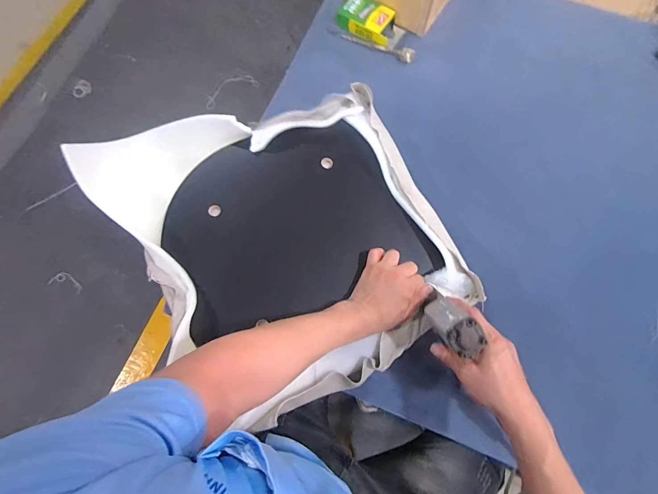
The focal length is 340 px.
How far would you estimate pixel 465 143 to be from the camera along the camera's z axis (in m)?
0.724

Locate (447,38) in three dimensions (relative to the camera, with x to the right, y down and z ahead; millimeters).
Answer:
(260, -459, 754)

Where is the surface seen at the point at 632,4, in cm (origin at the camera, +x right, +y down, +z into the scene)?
(123.5, -98.7, 138.9)

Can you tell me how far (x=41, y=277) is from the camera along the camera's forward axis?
1.431 metres

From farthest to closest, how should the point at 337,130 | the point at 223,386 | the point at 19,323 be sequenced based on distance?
the point at 19,323 > the point at 337,130 > the point at 223,386

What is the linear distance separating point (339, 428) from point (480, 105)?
1.132 meters

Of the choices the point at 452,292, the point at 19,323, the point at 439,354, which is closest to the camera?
the point at 439,354

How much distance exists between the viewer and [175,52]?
65.60 inches

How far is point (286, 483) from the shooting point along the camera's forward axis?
0.902ft

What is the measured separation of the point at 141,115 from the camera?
1692mm

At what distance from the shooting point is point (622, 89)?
27.93 inches

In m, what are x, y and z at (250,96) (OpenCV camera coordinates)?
(-0.371, -0.714, 1.619)

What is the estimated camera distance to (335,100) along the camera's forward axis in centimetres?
63.4

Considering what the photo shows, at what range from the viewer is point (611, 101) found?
703 millimetres

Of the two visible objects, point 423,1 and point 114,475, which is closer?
point 114,475

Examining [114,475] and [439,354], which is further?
[439,354]

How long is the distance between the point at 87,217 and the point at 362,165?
4.640 feet

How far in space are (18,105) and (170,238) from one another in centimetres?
167.6

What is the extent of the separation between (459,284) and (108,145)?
64.5 cm

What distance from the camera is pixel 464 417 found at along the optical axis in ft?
1.836

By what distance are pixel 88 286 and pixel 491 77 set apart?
1.577 metres

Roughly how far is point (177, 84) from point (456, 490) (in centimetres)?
190.4

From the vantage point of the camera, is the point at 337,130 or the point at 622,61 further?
the point at 622,61
